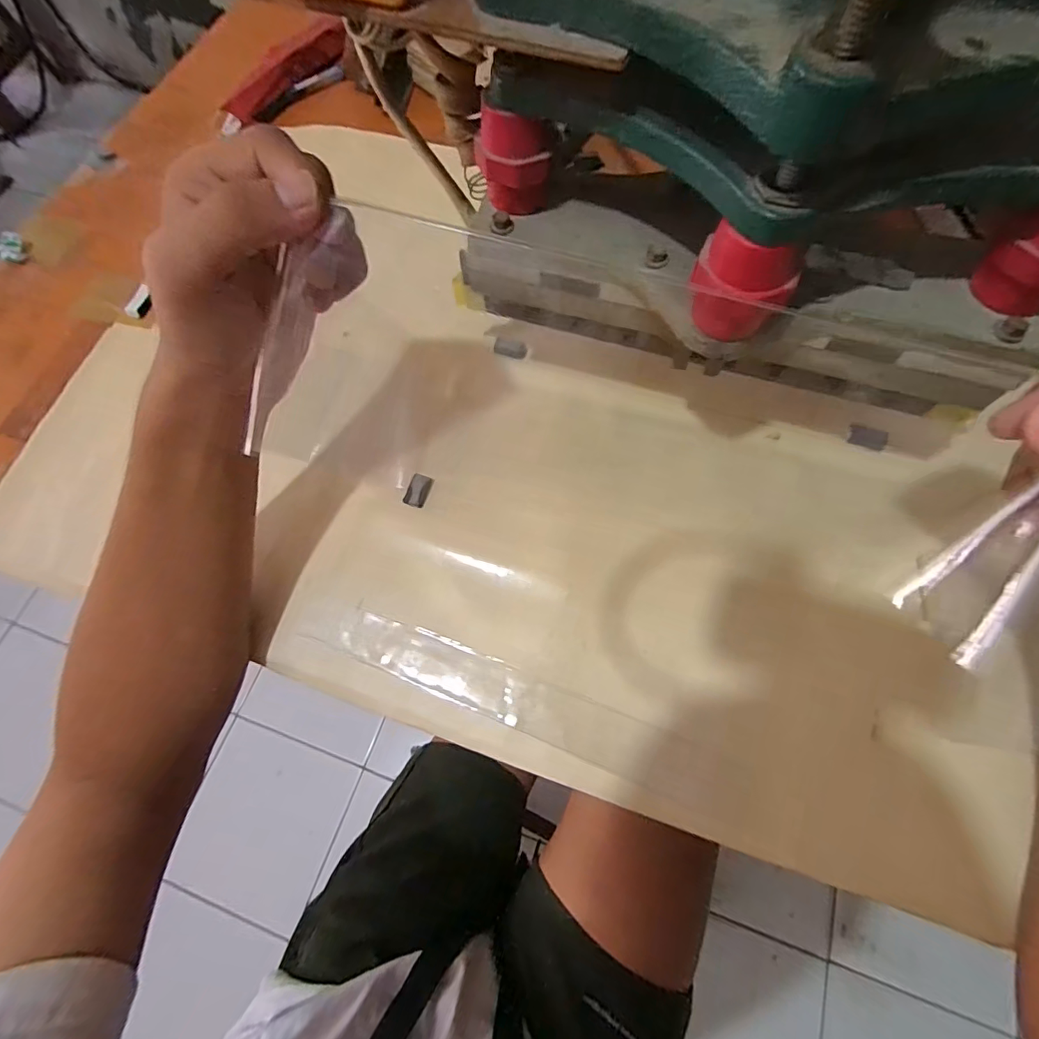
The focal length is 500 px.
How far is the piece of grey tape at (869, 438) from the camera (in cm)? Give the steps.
Opposite edges: (848, 432), (888, 444)
True size: about 2.8 cm
Size in pixels = sqrt((888 - 848)^2 + (444 - 432)^2) = 42 px
Depth = focal length * true size / size in pixels = 500 * 2.8 / 42 = 33.3 cm
